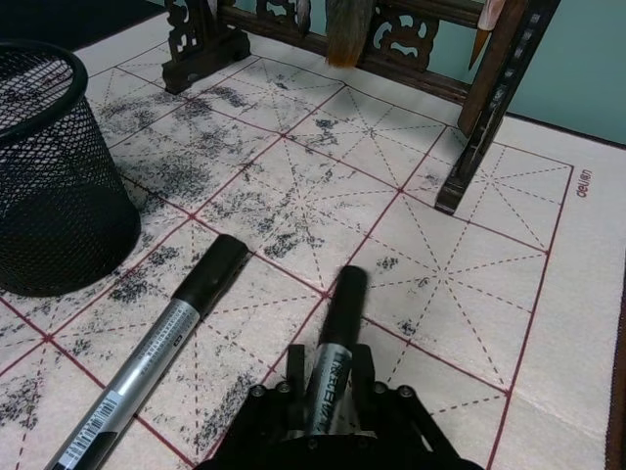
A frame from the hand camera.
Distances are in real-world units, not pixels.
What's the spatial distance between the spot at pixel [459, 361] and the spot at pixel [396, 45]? 20.6 cm.
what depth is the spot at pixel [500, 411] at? 17.4 cm.
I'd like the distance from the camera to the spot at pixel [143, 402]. 17.3 cm.
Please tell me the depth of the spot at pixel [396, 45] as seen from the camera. 26.2 cm.
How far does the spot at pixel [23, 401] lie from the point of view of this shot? 17.0 cm.
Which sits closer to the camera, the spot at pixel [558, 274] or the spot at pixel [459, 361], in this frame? The spot at pixel [459, 361].
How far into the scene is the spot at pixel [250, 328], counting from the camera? 19.9 cm.
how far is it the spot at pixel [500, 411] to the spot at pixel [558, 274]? 9.6 cm.
